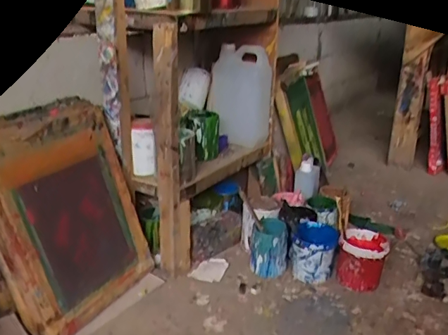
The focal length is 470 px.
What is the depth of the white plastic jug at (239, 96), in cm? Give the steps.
Edges: (243, 45), (236, 145)
True size ≈ 30.9 cm
Size in pixels = √((243 - 236)² + (145 - 45)²) = 100 px
Depth = focal length · true size / size in pixels = 470 · 30.9 / 100 = 145.2 cm
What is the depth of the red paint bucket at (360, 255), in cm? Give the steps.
Edges: (362, 228), (362, 291)
True size ≈ 16.5 cm
Size in pixels = 291 - 228 = 63 px
Depth = focal length · true size / size in pixels = 470 · 16.5 / 63 = 123.1 cm
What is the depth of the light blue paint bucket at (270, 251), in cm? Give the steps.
Edges: (269, 217), (268, 278)
True size ≈ 16.5 cm
Size in pixels = √((269 - 268)² + (278 - 217)²) = 61 px
Depth = focal length · true size / size in pixels = 470 · 16.5 / 61 = 127.1 cm
